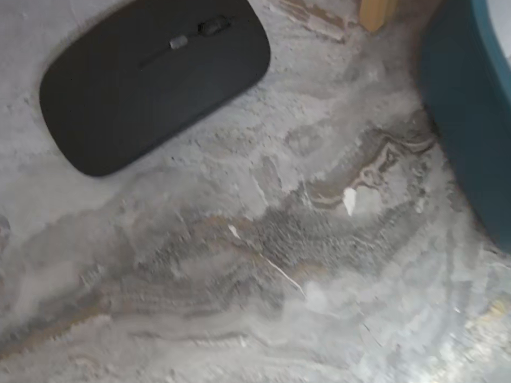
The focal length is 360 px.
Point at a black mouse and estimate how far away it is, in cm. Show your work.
Position in the image: (179, 52)
Edge pixels: (50, 132), (250, 6)
Apparent size = √((250 - 50)² + (132 - 6)²) = 236 px
Actual size ≈ 10.7 cm
Distance = focal length × actual size / apparent size = 360 × 10.7 / 236 = 16.3 cm
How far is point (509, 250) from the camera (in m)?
0.182
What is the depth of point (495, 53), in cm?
12.4
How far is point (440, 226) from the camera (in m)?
0.191
